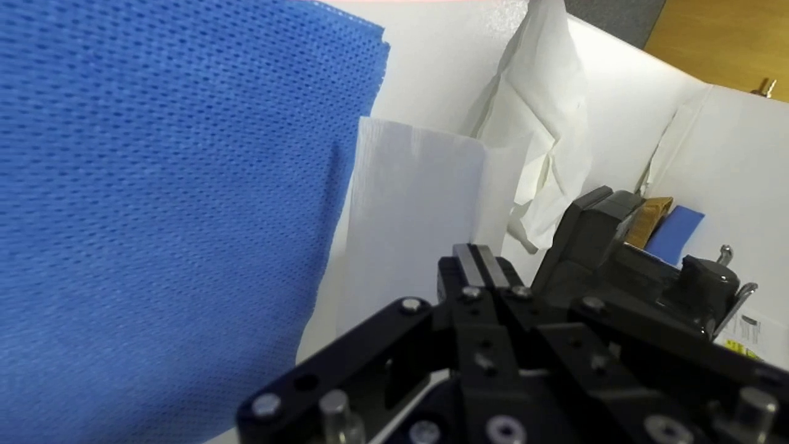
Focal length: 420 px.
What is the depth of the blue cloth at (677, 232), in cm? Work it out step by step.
Physical size ≈ 9.5 cm
Edge pixels: (661, 224), (688, 239)
Size in the image = √((688 − 661)² + (239 − 224)²) = 31 px
Distance from the camera = focal length × physical size / size in the image = 420 × 9.5 / 31 = 128.7 cm
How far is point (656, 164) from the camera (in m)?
1.064
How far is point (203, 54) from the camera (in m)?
0.150
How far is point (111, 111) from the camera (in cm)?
13.6
